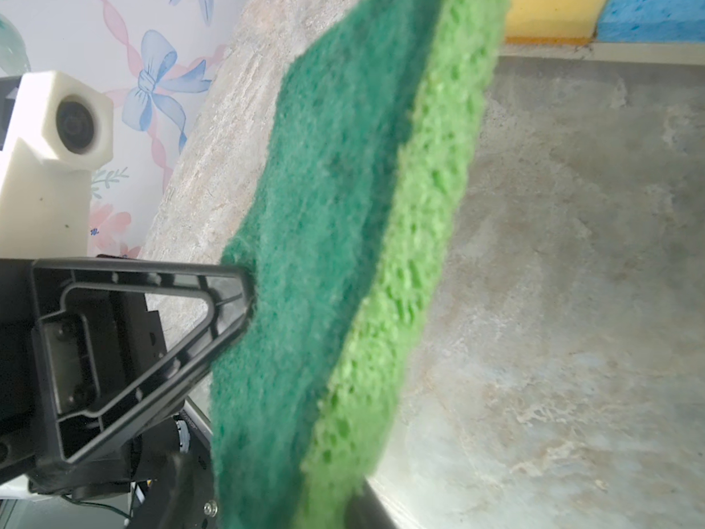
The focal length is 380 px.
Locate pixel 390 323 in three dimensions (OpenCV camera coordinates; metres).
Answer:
(0.005, 0.009, 0.068)

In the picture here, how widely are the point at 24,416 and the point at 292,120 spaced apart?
12.0 centimetres

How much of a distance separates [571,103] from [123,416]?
0.349m

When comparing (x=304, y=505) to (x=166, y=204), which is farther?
(x=166, y=204)

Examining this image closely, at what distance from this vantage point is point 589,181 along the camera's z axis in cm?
30.7

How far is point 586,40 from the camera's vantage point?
25.9 cm

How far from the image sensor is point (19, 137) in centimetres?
12.0

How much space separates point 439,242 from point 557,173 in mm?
286

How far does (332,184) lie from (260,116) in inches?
18.42

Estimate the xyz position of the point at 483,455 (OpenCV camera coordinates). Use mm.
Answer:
(83, 120, 291)

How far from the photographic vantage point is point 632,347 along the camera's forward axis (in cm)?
27.5

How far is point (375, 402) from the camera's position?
0.227 feet

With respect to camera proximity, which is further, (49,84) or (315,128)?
(49,84)

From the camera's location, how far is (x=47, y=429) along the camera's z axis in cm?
10.2

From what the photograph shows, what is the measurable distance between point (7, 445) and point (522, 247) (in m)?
0.316

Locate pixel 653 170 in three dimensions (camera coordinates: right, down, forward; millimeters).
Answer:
(182, -56, 293)

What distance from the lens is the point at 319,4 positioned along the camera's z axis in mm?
494

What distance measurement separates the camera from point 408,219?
6.6cm

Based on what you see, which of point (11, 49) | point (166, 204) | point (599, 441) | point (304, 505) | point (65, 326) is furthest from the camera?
point (166, 204)

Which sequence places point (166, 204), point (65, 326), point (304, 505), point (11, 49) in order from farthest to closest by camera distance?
point (166, 204), point (11, 49), point (65, 326), point (304, 505)

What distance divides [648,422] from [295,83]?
0.271 metres

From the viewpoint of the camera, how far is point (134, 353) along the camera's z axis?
0.131 meters

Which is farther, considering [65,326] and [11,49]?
[11,49]
